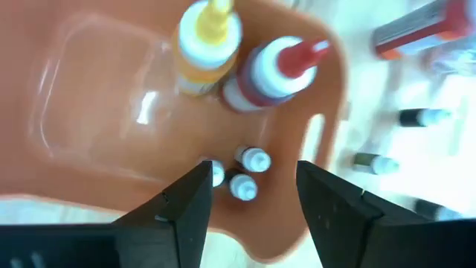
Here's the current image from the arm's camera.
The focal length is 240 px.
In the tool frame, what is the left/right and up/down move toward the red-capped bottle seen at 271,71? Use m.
right: 0.006 and up: 0.043
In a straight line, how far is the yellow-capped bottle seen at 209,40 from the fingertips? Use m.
0.063
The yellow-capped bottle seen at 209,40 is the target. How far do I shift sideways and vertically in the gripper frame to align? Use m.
left: 0.022 and up: 0.056
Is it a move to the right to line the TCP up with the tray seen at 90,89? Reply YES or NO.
NO
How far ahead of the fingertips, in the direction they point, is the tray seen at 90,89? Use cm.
8.6
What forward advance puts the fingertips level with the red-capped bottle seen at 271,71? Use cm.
2.1
